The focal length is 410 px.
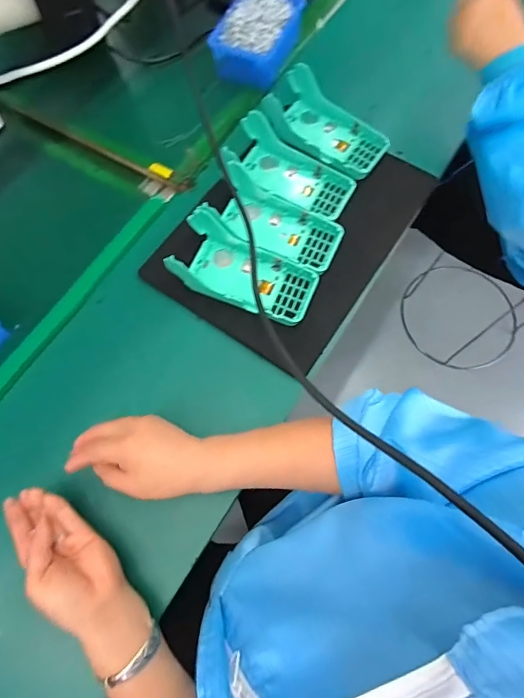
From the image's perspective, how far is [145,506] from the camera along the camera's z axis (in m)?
0.438

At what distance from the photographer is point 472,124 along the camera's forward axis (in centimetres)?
50.1

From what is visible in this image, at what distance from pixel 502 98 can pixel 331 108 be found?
0.221 metres

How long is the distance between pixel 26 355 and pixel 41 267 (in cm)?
15.8

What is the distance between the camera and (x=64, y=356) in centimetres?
49.0

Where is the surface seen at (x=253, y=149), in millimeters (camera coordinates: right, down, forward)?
(-12, -282, 579)

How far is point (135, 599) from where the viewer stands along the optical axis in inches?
15.21

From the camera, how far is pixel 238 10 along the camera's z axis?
1.912ft

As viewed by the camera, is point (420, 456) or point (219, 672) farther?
point (420, 456)

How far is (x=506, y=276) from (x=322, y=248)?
54.9 centimetres

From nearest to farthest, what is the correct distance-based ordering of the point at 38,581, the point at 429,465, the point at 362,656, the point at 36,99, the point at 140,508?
the point at 362,656 < the point at 429,465 < the point at 38,581 < the point at 140,508 < the point at 36,99

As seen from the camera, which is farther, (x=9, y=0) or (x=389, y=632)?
(x=9, y=0)

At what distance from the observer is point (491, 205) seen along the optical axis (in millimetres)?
531

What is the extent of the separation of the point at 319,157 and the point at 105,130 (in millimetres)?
341

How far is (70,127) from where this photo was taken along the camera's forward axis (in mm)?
643

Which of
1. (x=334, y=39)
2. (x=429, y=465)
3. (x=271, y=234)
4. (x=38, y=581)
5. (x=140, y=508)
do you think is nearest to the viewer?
(x=429, y=465)

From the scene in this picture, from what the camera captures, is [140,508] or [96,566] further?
[140,508]

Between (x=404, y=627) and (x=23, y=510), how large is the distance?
0.353 meters

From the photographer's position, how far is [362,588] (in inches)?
11.19

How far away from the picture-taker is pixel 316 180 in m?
0.560

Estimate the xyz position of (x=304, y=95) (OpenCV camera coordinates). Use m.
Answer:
(0.061, -0.363, 0.587)

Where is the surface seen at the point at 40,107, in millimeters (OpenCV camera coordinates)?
(-344, -376, 637)

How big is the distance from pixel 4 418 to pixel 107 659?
27.8 cm
